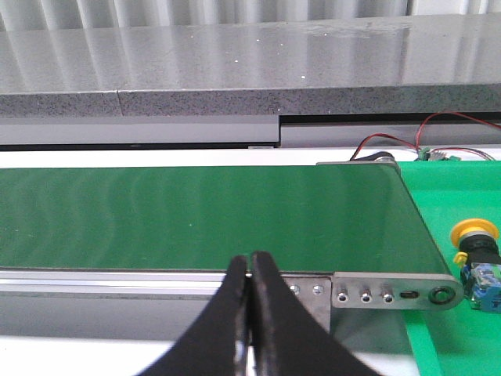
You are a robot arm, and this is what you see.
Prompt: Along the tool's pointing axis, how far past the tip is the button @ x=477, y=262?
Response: 16.9 centimetres

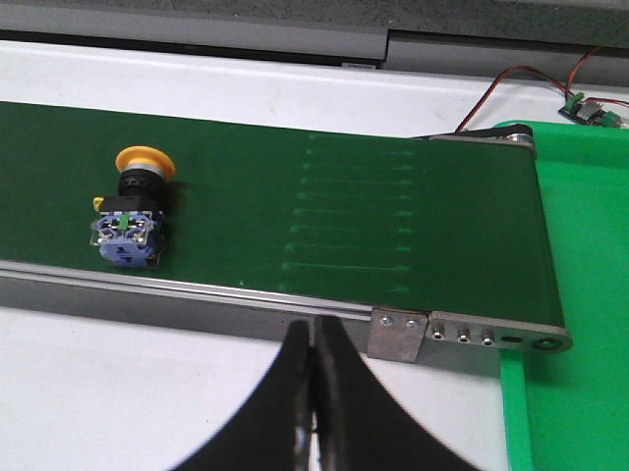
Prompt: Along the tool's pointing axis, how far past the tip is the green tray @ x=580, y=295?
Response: 22.2 centimetres

